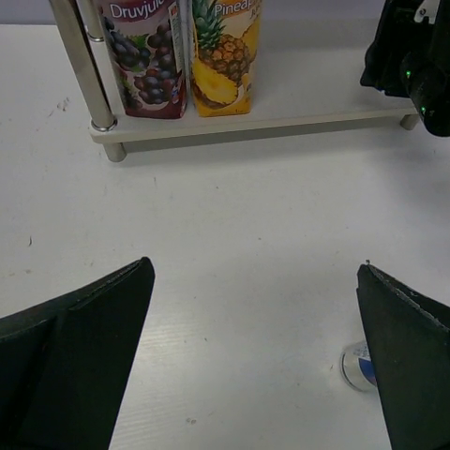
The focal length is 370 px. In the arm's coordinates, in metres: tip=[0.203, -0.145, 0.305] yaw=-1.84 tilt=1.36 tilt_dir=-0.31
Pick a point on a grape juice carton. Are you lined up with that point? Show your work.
Grape juice carton: pixel (143, 37)
Spot straight below the gripper: (217, 360)
Offset right in the picture ≈ -0.100 m
Offset up in the picture ≈ 0.264 m
Picture right, in the arm's axes = (cos(yaw), sin(yaw)) = (cos(-1.84), sin(-1.84)) = (-0.266, -0.964)
Picture up, in the arm's axes = (-sin(yaw), cos(yaw)) = (0.964, -0.266)
Move = offset right × picture right + offset up × picture up = -0.100 × (-0.266, -0.964) + 0.264 × (0.964, -0.266) = (0.281, 0.026) m
Goal = tip + move = (0.203, -0.145) + (0.281, 0.026) = (0.484, -0.119) m
Distance to move = √(0.281² + 0.026²) = 0.282 m
Lined up (within 0.02 m)? 0.282 ≥ 0.02, so no
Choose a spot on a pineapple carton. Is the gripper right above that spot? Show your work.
Pineapple carton: pixel (223, 25)
Spot straight below the gripper: (217, 360)
Offset right in the picture ≈ -0.027 m
Offset up in the picture ≈ 0.281 m
Picture right, in the arm's axes = (cos(yaw), sin(yaw)) = (cos(-1.84), sin(-1.84)) = (-0.266, -0.964)
Picture up, in the arm's axes = (-sin(yaw), cos(yaw)) = (0.964, -0.266)
Move = offset right × picture right + offset up × picture up = -0.027 × (-0.266, -0.964) + 0.281 × (0.964, -0.266) = (0.278, -0.049) m
Goal = tip + move = (0.203, -0.145) + (0.278, -0.049) = (0.481, -0.194) m
Distance to move = √(0.278² + (-0.049)²) = 0.282 m
Lined up (within 0.02 m)? 0.282 ≥ 0.02, so no
